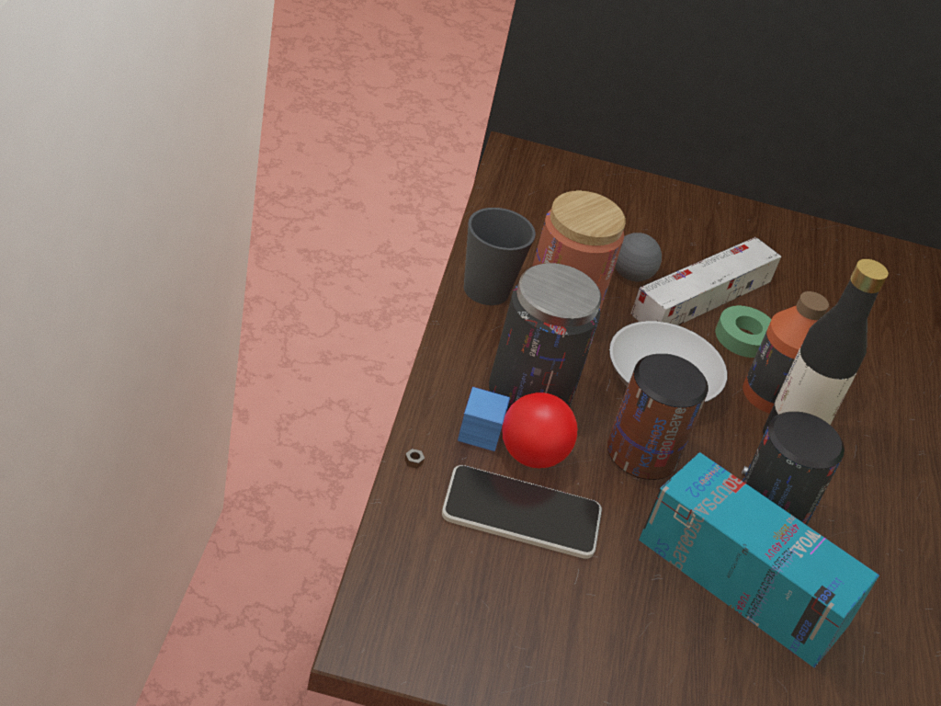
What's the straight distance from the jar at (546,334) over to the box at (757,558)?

0.29 meters

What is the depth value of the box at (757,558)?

1.22 meters

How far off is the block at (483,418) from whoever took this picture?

1.33 meters

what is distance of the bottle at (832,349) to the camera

1.34 meters

